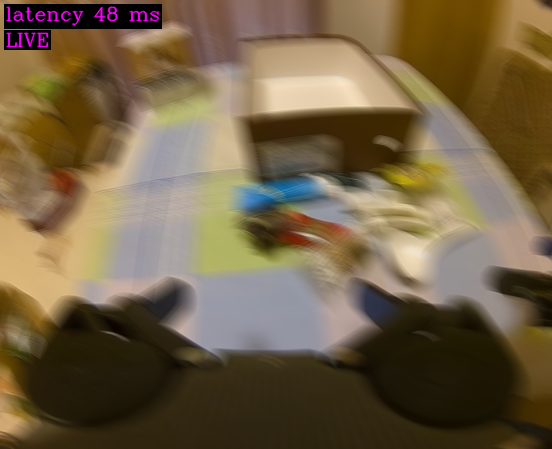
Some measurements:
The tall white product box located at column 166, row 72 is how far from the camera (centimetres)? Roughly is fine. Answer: From the viewpoint of this photo, the tall white product box located at column 166, row 72 is 46 cm away.
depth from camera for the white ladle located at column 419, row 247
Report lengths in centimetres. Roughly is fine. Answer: The white ladle located at column 419, row 247 has a depth from the camera of 28 cm.
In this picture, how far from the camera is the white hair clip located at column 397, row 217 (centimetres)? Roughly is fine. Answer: From the viewpoint of this photo, the white hair clip located at column 397, row 217 is 31 cm away.
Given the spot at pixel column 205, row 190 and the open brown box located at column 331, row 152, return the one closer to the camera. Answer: Of the open brown box located at column 331, row 152 and the spot at pixel column 205, row 190, the one nearer the lens is the open brown box located at column 331, row 152.
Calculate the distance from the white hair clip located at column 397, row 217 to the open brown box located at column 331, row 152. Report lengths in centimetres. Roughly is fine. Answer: In the real scene, the white hair clip located at column 397, row 217 and the open brown box located at column 331, row 152 are separated by 12 cm, point to point.
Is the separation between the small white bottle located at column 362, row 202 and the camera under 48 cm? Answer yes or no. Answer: yes
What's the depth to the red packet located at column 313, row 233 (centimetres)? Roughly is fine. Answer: Measured from the camera, the red packet located at column 313, row 233 is 30 cm away.
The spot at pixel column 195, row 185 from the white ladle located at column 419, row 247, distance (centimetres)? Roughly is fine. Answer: Going straight from the spot at pixel column 195, row 185 to the white ladle located at column 419, row 247 covers 34 cm.
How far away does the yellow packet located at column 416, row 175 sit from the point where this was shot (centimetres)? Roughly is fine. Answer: The yellow packet located at column 416, row 175 lies at roughly 31 cm from the camera.
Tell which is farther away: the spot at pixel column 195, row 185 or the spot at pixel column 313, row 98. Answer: In this photo, of the spot at pixel column 195, row 185 and the spot at pixel column 313, row 98, the more distant one is the spot at pixel column 313, row 98.
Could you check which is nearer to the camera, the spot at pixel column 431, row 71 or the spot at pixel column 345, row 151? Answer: In the comparison between the spot at pixel column 431, row 71 and the spot at pixel column 345, row 151, the closer to the camera is the spot at pixel column 345, row 151.
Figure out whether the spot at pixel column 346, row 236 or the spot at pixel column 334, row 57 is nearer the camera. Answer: Comparing the spot at pixel column 334, row 57 with the spot at pixel column 346, row 236, the nearer to the camera is the spot at pixel column 346, row 236.
